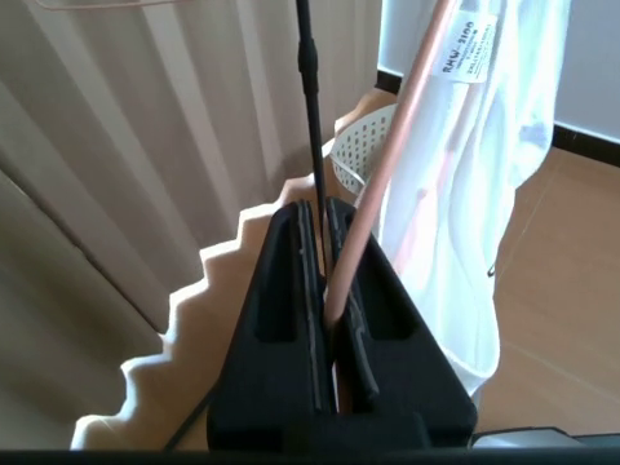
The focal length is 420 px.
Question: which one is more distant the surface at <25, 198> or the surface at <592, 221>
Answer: The surface at <592, 221>.

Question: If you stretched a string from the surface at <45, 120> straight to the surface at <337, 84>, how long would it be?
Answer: 89.2 cm.

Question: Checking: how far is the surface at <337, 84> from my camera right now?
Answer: 135.6 cm.

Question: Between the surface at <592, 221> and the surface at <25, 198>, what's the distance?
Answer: 172.6 cm.

